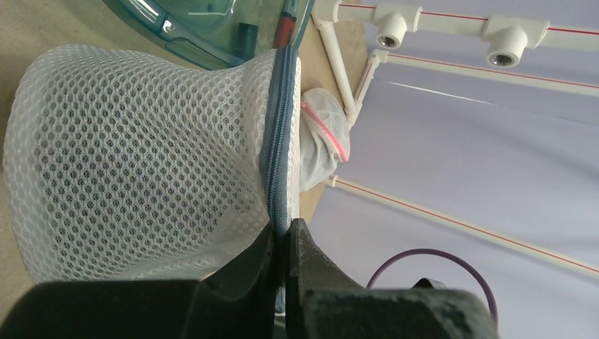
(1) Guess how far the spot at column 578, row 138 is from the lens.
A) 1982 millimetres
B) 1240 millimetres
C) 775 millimetres
Solution: C
(2) How far from the camera would you say the spot at column 247, row 24 is?
A) 183 millimetres
B) 350 millimetres
C) 95 millimetres
Solution: B
(3) how far away is the spot at column 83, row 151 from the camera in this shot
A) 140 millimetres
B) 288 millimetres
C) 68 millimetres
D) 33 millimetres
Solution: A
(4) Which is more close to camera, the spot at column 146, row 83 or the spot at column 244, row 25?
A) the spot at column 146, row 83
B) the spot at column 244, row 25
Solution: A
(5) Could you work out the distance between the spot at column 83, row 151 and the spot at column 146, row 205?
A) 37 millimetres
B) 67 millimetres
Solution: A
(6) Please report the distance between the lens and the spot at column 179, row 145.
A) 144 millimetres
B) 71 millimetres
Solution: A
(7) Camera-to-spot at column 146, row 205 range?
A) 616 millimetres
B) 300 millimetres
C) 147 millimetres
Solution: C
(8) Find the real distance, not the image one, between the spot at column 146, row 83 and the spot at column 578, row 138.
A) 1007 millimetres
B) 1876 millimetres
Solution: A
